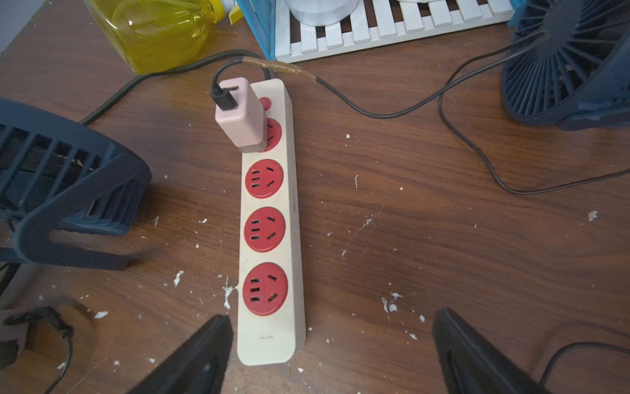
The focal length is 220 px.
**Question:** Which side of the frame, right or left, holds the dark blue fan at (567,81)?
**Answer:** right

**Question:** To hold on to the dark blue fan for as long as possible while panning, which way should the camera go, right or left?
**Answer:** right

